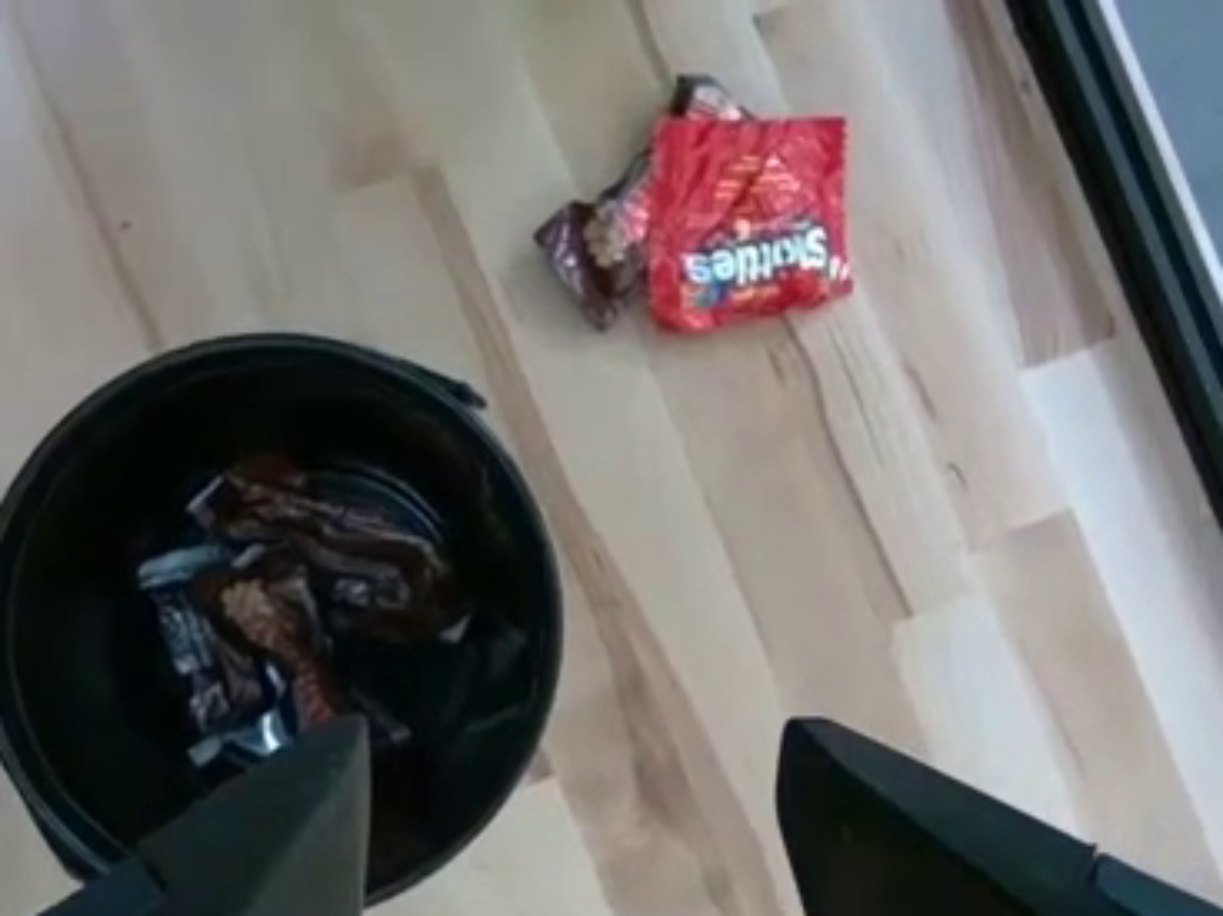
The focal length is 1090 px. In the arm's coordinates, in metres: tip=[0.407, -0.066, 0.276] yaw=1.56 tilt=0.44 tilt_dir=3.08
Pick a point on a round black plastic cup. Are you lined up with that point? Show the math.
Round black plastic cup: at (78, 721)
Going straight down, the gripper lands at: (533, 721)
Error right in the picture ≈ -0.129 m
Error up in the picture ≈ -0.001 m
Picture right, in the arm's axes = (cos(yaw), sin(yaw)) = (cos(1.56), sin(1.56)) = (0.011, 1.000)
Picture up, in the arm's axes = (-sin(yaw), cos(yaw)) = (-1.000, 0.011)
Move = error right * picture right + error up * picture up = -0.129 * (0.011, 1.000) + (-0.001) * (-1.000, 0.011) = (0.000, -0.129) m
Goal = tip + move = (0.407, -0.066) + (0.000, -0.129) = (0.407, -0.195) m
Distance to move = sqrt(0.000^2 + (-0.129)^2) = 0.129 m
Lined up (within 0.02 m)? 0.129 >= 0.02, so no
